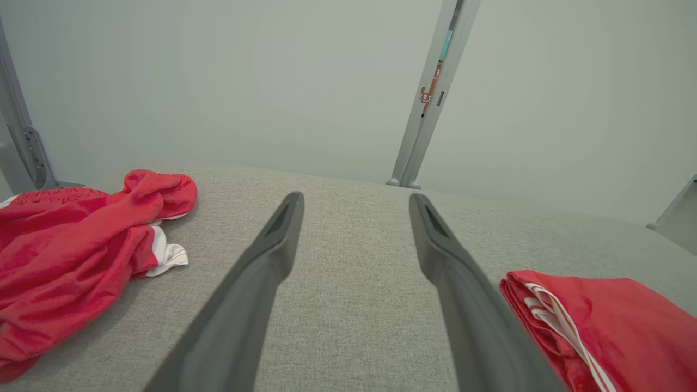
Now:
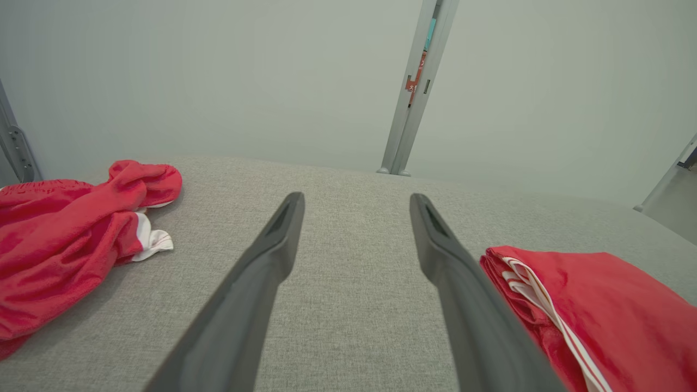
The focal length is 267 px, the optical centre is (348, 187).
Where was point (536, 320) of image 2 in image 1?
[561, 351]
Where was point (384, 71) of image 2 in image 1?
[398, 82]
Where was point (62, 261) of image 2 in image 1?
[77, 278]
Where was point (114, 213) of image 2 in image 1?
[131, 228]
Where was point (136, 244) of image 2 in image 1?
[152, 259]
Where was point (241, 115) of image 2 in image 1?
[254, 122]
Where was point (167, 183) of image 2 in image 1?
[183, 194]
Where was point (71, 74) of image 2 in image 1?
[87, 78]
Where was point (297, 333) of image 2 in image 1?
[315, 360]
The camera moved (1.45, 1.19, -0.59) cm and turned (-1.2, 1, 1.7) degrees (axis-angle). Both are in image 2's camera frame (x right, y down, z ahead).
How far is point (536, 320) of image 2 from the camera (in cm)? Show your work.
Match in image 1: (561, 351)
Lens distortion: too large to triangulate
Depth by eye ≈ 22.2 cm
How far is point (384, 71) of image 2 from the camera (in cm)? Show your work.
Match in image 1: (398, 82)
Lens distortion: small
With the camera's turn undone = (398, 82) rotated by (1.2, -1, -1.7) degrees = (390, 74)
Disparity in x = 390 - 384 = 6 px, too small to triangulate
Depth by eye ≈ 65.1 cm
